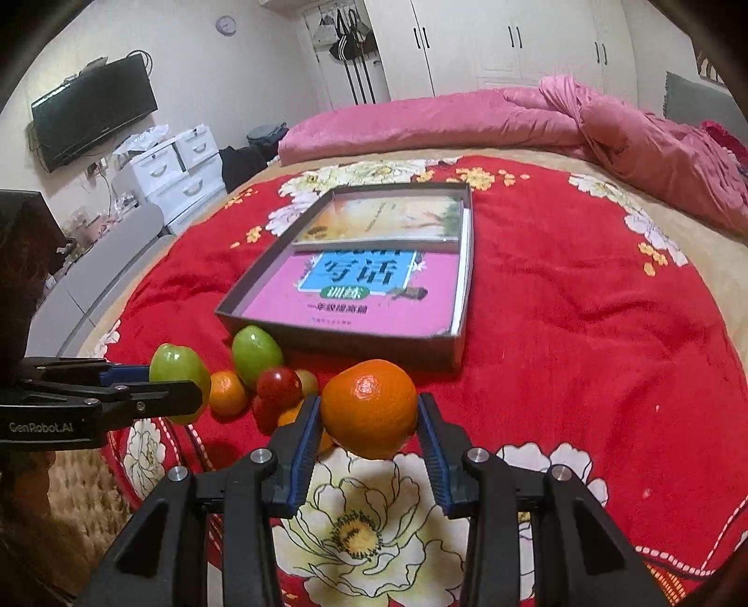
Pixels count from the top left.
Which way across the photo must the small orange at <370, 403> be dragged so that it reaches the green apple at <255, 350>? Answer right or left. left
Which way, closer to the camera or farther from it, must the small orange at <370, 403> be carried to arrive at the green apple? farther
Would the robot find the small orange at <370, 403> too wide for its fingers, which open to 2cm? yes
